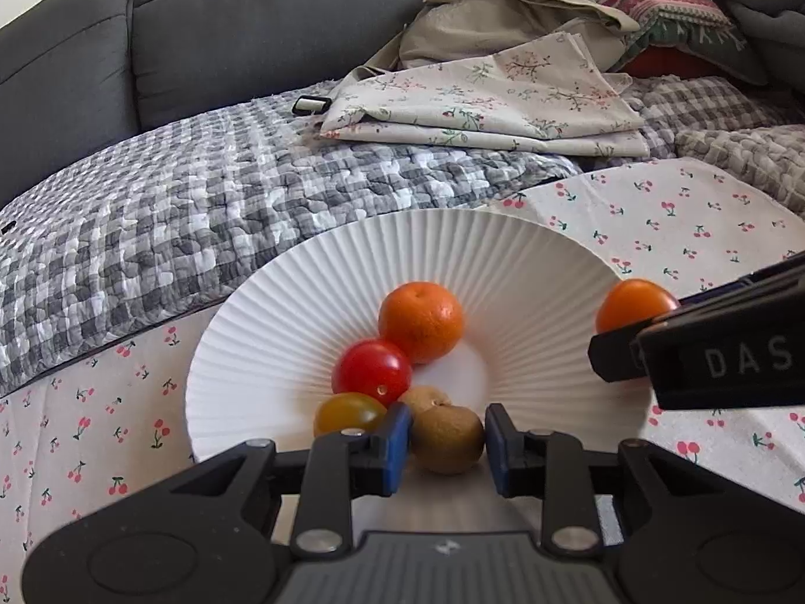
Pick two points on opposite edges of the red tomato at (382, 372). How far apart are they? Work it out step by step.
Physical size ≈ 3.4 cm
Edges: (337, 362), (411, 379)
Size in pixels = √((411 - 337)² + (379 - 362)²) = 76 px
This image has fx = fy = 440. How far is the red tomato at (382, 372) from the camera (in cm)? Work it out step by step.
Distance = focal length · physical size / size in pixels = 440 · 3.4 / 76 = 19.7 cm
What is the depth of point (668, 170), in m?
0.34
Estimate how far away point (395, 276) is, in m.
0.26
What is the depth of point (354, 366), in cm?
18.7
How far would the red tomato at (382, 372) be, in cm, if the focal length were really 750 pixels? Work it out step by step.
Distance = focal length · physical size / size in pixels = 750 · 3.4 / 76 = 33.6 cm
